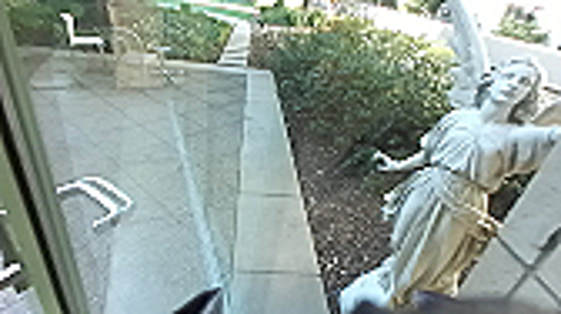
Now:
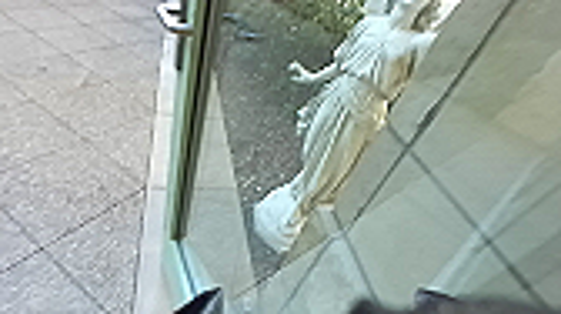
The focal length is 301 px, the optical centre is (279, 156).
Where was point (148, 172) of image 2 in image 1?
[233, 253]
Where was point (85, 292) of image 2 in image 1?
out of view
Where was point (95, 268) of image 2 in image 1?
out of view
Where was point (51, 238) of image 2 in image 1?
out of view
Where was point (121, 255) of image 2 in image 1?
out of view
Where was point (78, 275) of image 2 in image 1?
out of view
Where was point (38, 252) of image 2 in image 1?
out of view
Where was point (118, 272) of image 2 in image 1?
out of view
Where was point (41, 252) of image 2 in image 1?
out of view
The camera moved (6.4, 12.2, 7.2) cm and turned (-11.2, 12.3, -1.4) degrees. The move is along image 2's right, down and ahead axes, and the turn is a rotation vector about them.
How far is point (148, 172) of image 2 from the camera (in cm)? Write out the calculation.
Match in image 1: (233, 253)
Lens distortion: small
Corrected for the turn = (233, 253) rotated by (11.2, -12.3, 1.4) degrees = (165, 193)
Parallax in y = 193 − 172 = 21 px
Pixels from centre = 193 − 156 = 37 px
Depth = (focal length × move down − pixels from centre × move ahead) ÷ parallax = (301 × 12.2 − 37 × 7.2) ÷ 21 = (3672.2 − 266.4) ÷ 21 = 3405.8 ÷ 21 = 162.2 cm
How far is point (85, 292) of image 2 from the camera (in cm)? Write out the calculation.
Match in image 1: out of view, so can't triangulate
Estimated depth ≈ 115.0 cm
